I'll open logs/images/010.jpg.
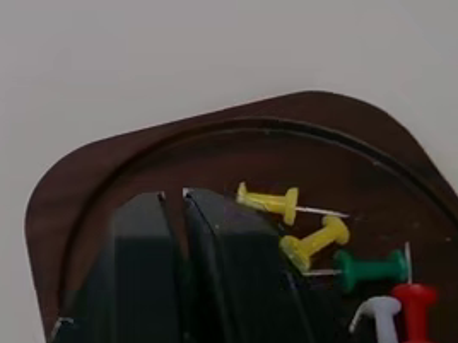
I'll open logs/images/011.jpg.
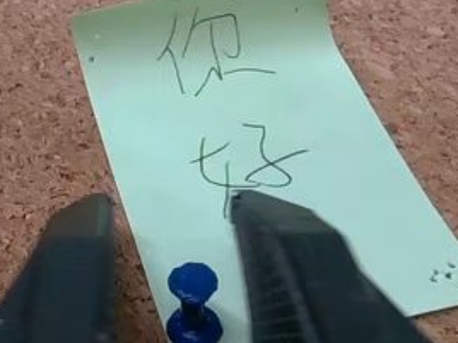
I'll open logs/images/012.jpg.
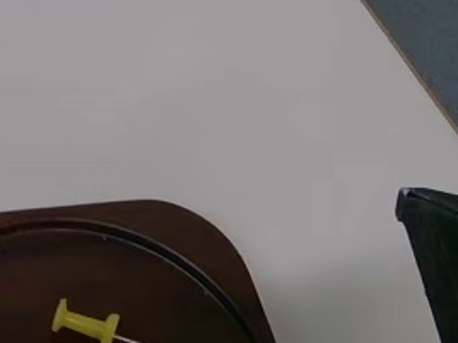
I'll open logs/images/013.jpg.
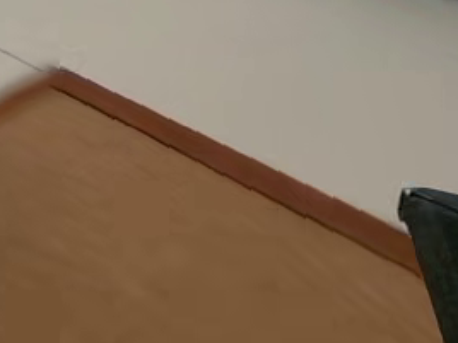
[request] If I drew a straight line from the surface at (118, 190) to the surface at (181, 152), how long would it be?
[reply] 4.3 cm.
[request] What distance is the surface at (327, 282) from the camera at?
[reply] 27.8 cm.
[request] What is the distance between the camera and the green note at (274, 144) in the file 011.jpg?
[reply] 12.6 cm.
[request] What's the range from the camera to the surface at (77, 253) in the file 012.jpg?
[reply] 16.9 cm.
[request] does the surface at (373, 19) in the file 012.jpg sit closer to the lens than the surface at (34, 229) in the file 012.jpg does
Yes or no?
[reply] No.
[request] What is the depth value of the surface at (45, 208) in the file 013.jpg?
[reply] 29.9 cm.
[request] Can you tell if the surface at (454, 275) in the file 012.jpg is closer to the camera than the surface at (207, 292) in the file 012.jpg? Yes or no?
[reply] Yes.
